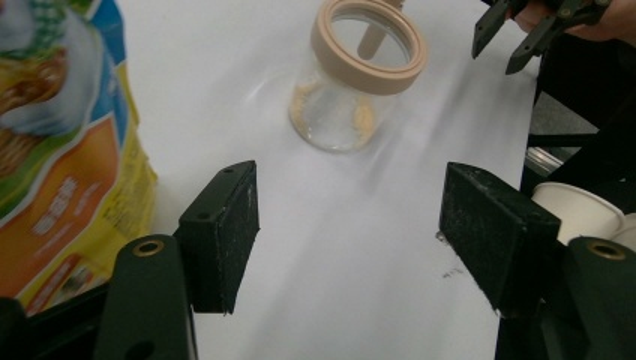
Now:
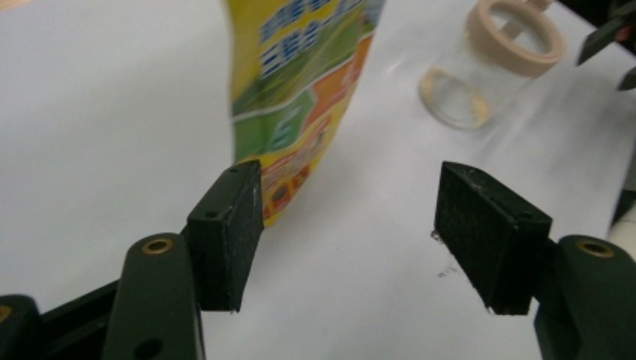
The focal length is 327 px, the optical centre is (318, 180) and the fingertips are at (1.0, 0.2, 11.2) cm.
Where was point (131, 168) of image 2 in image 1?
out of view
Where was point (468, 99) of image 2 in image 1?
[350, 113]
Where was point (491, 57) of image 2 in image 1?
[344, 81]
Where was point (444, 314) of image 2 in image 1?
out of view
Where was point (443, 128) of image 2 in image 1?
[322, 155]
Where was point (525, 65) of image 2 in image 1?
[385, 83]
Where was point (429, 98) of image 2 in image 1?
[300, 123]
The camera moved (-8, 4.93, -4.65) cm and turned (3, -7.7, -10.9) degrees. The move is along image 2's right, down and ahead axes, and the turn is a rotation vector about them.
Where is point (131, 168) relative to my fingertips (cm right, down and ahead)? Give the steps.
In image 1: out of view, so can't triangulate
Estimated depth ≈ 22.4 cm
Right of the camera = (x - centre x) × depth / focal length = (131 - 318) × 22.4 / 327 = -12.8 cm
Down from the camera = (y - centre y) × depth / focal length = (168 - 180) × 22.4 / 327 = -0.8 cm
From the fingertips = (right, down, depth) - fingertips = (-12.8, -0.8, 22.4) - (1.0, 0.2, 11.2) = (-13.8, -1.0, 11.2) cm
If I closed now, would that point be between the fingertips? no
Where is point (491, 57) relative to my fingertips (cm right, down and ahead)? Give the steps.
In image 1: (344, 81)
Lens distortion: small
Without the rotation = (344, 81) rotated by (-3, 7.7, 10.9) degrees = (405, 108)
Disparity in x = 405 - 491 = -86 px
Pixels from centre = 405 - 318 = 87 px
Depth = (focal length × move right - pixels from centre × move ahead) / disparity = (327 × (-8) - 87 × (-4.65)) / (-86) = (-2616 - (-404.55)) / (-86) = -2211.45 / (-86) = 25.7 cm
Right of the camera ≈ 13.7 cm
Down from the camera ≈ -9.8 cm
From the fingertips = (right, down, depth) - fingertips = (13.7, -9.8, 25.7) - (1.0, 0.2, 11.2) = (12.7, -10.0, 14.5) cm
If I closed now, would that point be between the fingertips? no
